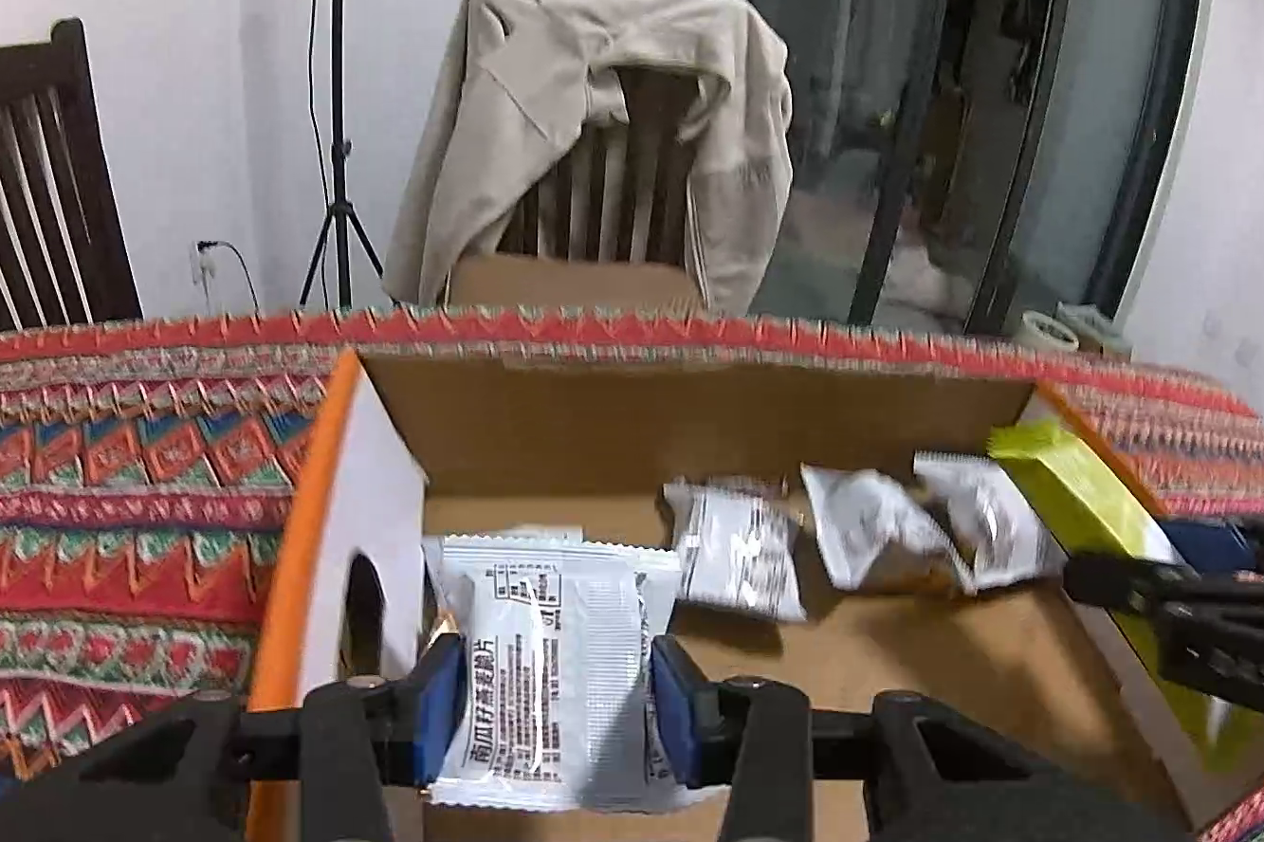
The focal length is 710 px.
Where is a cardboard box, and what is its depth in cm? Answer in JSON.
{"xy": [504, 281], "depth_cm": 98.9}
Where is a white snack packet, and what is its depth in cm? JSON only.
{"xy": [731, 537], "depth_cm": 26.0}
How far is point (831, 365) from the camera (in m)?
0.281
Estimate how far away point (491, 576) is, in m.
0.153
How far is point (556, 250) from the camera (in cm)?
108.0
